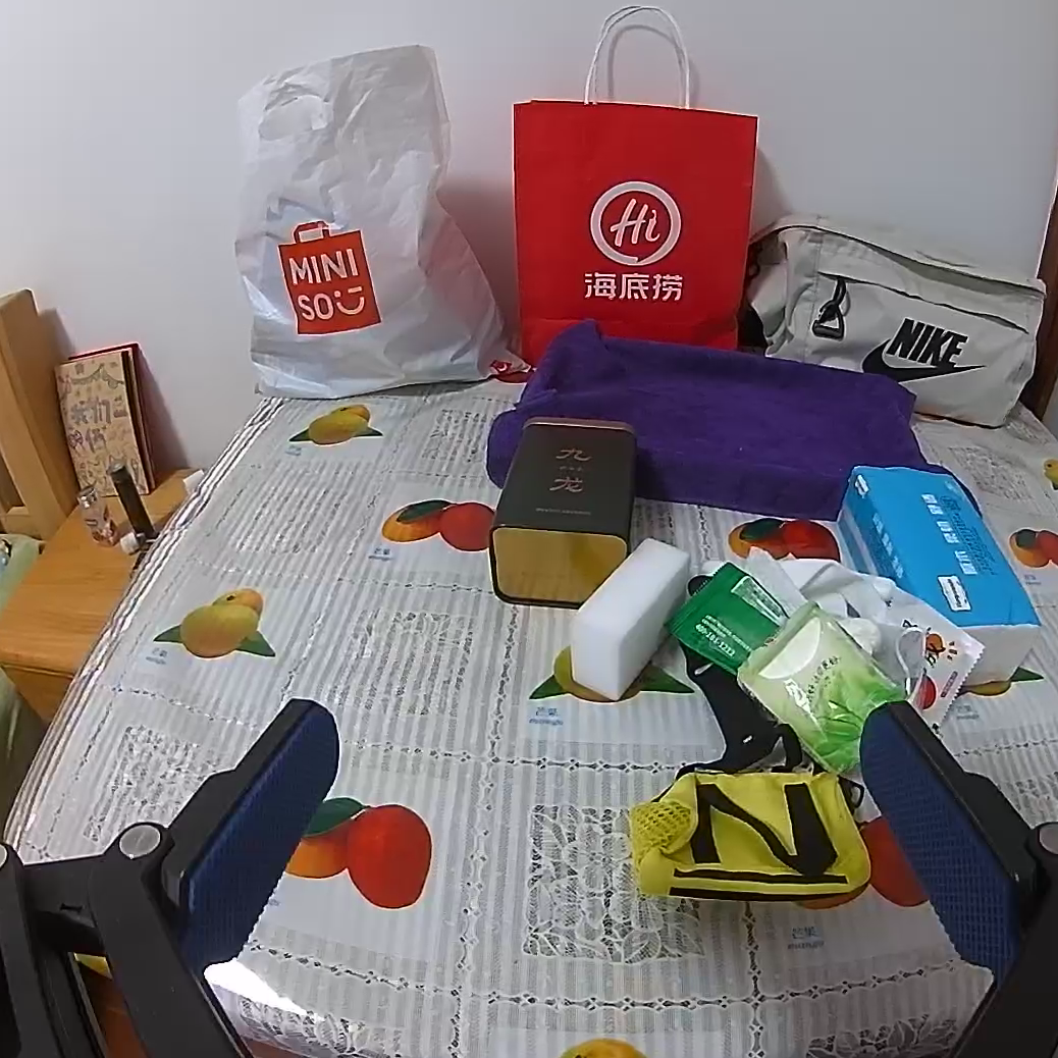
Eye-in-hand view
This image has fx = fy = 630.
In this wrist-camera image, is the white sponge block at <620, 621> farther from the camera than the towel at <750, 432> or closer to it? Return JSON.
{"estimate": "closer"}
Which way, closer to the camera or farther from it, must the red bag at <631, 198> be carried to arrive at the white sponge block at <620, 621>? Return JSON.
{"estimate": "closer"}
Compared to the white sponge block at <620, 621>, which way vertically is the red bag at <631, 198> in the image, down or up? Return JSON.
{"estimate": "up"}
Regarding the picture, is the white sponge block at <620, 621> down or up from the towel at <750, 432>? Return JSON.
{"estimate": "down"}
